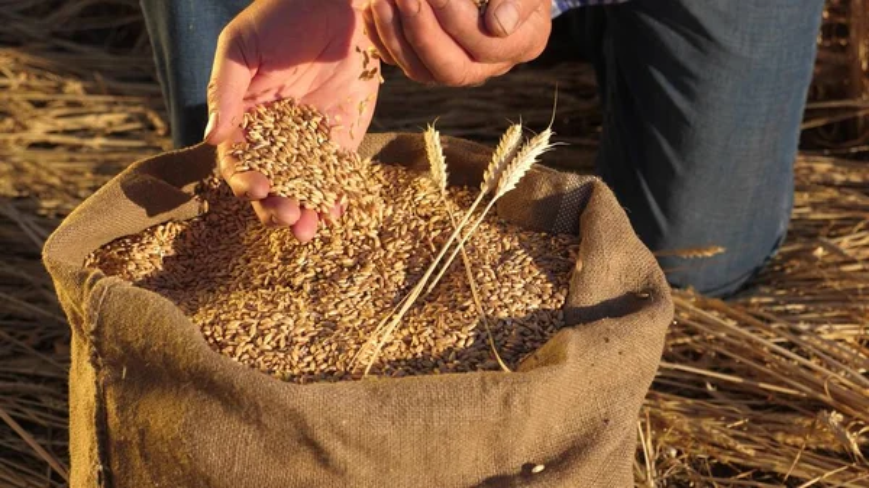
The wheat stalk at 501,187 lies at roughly 116 cm from the camera.
